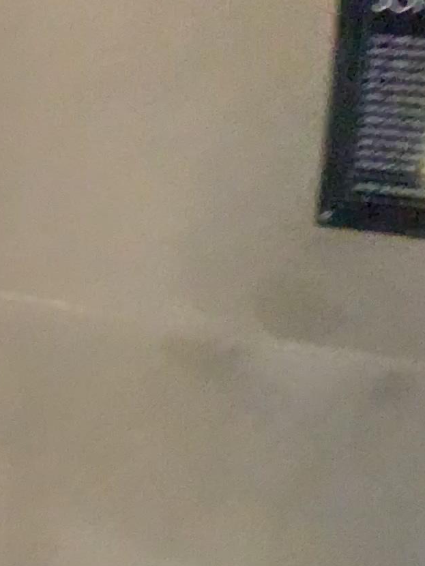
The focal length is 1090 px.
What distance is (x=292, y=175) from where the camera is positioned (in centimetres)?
108

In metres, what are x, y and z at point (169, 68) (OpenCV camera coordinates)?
(-0.04, -0.21, 1.11)

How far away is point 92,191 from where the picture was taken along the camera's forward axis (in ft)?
3.84

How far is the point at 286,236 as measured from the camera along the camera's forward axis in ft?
3.56

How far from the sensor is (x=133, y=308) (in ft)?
3.82

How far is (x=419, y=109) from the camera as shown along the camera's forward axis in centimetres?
101

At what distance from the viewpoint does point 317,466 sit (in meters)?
1.10

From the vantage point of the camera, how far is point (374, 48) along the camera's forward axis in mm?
1025

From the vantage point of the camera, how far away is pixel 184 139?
1.12m

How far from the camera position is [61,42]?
116 cm
